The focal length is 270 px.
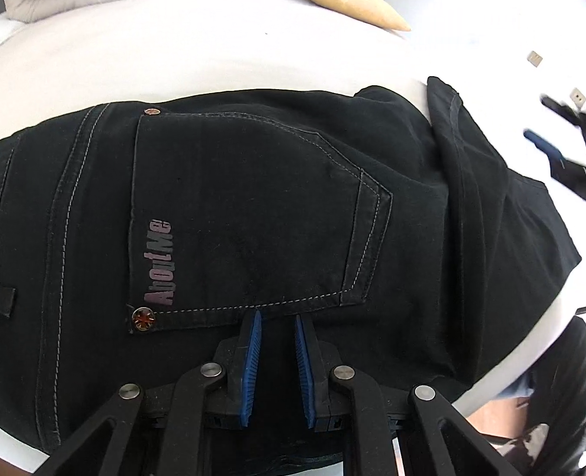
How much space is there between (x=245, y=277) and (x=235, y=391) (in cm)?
6.4

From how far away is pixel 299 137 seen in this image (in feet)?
0.534

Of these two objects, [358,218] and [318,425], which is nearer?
[318,425]

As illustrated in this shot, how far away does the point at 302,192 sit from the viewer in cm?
14.8

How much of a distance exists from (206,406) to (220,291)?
0.065 metres

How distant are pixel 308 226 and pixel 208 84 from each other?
0.194 meters

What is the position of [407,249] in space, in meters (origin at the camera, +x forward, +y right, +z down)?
(0.154, 0.071, 0.006)

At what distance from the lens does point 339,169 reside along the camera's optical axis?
0.514 ft

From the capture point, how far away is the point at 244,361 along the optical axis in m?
0.084

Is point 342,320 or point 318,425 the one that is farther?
point 342,320

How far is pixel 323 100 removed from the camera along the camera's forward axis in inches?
7.17

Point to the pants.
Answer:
(241, 215)

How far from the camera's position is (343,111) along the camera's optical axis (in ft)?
0.599

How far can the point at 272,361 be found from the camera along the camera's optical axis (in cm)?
11.4

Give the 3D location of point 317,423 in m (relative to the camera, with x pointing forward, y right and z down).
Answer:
(0.064, 0.008, 0.054)

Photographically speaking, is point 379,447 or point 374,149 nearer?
point 379,447

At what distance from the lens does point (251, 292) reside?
12.5 cm

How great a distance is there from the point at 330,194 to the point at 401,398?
0.364ft

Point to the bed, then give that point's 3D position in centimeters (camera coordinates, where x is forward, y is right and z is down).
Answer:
[198, 60], at (25.1, -10.7, -21.2)
